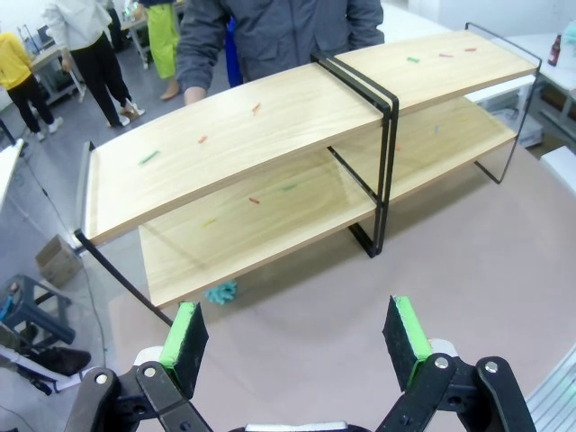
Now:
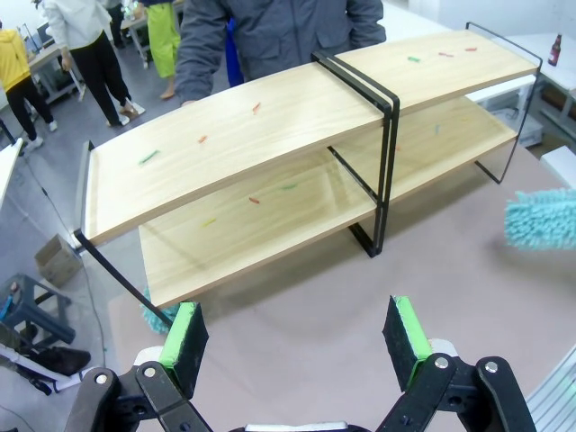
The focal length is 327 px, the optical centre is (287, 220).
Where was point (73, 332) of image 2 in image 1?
[73, 332]
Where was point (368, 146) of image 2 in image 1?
[368, 146]
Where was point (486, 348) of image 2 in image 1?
[486, 348]
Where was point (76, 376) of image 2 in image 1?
[77, 376]
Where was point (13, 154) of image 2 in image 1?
[13, 155]
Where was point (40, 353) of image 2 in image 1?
[41, 353]
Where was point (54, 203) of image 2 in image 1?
[54, 204]
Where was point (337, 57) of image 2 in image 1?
[337, 57]
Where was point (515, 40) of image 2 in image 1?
[514, 40]
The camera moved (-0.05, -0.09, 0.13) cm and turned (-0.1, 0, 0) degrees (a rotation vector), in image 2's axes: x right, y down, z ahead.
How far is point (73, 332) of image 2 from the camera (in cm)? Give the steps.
Same point in image 1: (73, 332)
Lens distortion: too large to triangulate
Estimated depth: about 126.8 cm
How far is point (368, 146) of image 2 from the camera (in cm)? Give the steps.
Same point in image 1: (368, 146)
Lens distortion: small
With the camera's turn undone = (368, 146) rotated by (0.1, 0, 0) degrees = (368, 145)
Shift in y = 145 - 146 = -1 px, too small to triangulate
Estimated depth: about 62.2 cm
